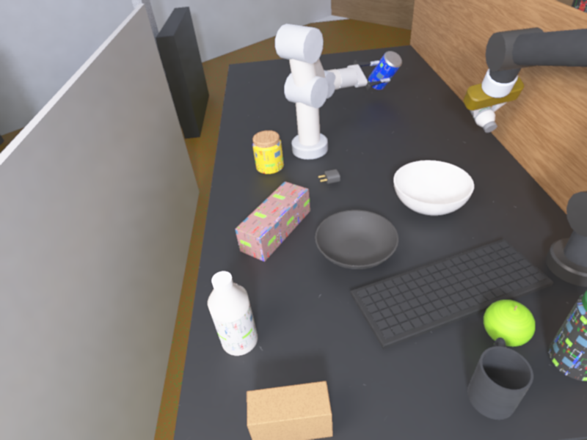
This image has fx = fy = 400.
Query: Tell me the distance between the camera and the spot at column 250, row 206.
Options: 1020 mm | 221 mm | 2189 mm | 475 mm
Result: 1020 mm
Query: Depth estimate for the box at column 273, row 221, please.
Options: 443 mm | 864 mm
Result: 864 mm
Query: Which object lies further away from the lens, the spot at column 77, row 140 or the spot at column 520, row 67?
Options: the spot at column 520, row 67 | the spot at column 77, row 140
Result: the spot at column 77, row 140
